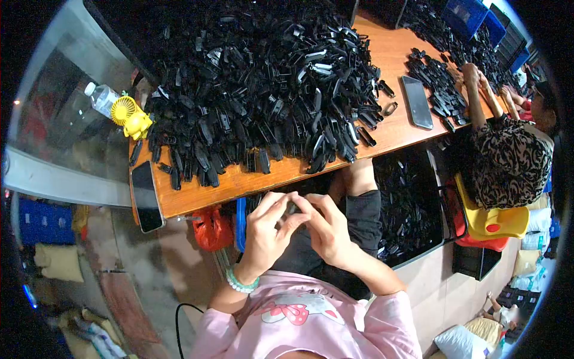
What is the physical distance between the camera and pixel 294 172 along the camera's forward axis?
1.179ft

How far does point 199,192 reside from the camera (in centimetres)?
35.9

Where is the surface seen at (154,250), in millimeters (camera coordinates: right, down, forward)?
(-811, 450, 873)

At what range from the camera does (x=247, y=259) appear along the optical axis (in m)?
0.249

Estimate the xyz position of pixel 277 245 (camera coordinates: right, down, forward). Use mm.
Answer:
(-10, 91, 237)

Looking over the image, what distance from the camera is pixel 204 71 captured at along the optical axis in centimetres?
32.5

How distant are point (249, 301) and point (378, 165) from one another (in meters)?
0.724

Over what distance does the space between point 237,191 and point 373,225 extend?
337mm

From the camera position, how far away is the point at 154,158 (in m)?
0.364

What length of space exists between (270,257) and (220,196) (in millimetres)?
177

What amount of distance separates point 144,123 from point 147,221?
26.9cm

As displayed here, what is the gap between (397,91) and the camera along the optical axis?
38.8cm

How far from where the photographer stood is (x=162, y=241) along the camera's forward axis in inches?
35.15

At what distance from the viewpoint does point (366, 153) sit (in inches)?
13.96

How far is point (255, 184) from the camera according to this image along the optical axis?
357 mm

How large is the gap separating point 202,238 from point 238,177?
0.600 m

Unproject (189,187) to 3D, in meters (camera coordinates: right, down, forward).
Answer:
(-0.208, 0.021, 0.363)

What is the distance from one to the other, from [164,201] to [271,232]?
288 millimetres
